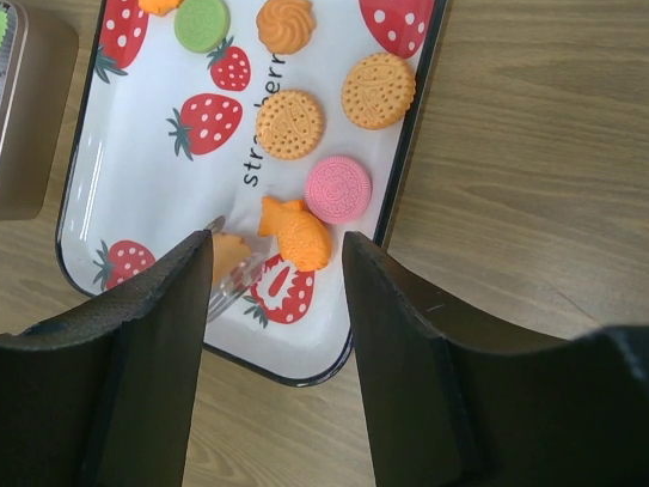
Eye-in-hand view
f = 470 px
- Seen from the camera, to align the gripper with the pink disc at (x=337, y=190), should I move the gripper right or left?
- right
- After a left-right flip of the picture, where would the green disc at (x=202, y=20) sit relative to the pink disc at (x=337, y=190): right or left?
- right
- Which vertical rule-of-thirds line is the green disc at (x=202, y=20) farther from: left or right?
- right
